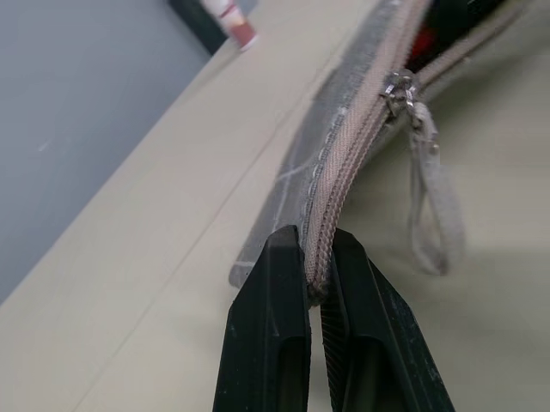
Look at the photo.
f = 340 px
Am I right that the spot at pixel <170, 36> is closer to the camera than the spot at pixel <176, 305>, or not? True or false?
False.
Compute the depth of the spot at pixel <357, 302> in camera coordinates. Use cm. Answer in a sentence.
It's roughly 6.4 cm from the lens.
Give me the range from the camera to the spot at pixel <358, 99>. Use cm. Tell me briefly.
About 8.1 cm from the camera.
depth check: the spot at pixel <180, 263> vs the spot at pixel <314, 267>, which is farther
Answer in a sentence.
The spot at pixel <180, 263> is deeper.
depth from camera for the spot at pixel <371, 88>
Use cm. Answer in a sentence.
I'd say 8.2 cm.
